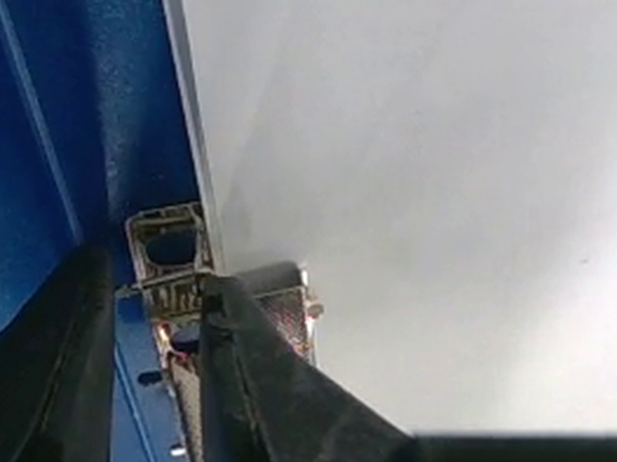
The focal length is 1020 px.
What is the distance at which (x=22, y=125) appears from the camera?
0.117 metres

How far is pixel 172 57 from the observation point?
0.118m

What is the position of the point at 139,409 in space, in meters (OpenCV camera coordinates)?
(-0.027, 0.029, 0.166)

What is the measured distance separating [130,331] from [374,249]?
4.0 cm

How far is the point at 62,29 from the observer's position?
0.109m

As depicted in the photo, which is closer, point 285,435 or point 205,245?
point 285,435

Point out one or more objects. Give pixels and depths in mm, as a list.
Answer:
- metal clip (167, 242): 138 mm

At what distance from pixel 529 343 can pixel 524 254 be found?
0.029 metres

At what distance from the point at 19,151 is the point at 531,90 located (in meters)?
0.070

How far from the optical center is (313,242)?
153 mm

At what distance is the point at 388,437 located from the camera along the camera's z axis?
88mm

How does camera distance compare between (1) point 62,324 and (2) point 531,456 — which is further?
(1) point 62,324

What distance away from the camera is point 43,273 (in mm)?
136

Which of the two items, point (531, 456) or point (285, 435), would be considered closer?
point (531, 456)

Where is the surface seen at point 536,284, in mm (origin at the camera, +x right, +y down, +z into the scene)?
(39, 9, 182)

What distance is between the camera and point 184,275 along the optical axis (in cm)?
14.0

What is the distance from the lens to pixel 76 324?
0.114 metres

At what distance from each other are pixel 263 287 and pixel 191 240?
0.070 ft
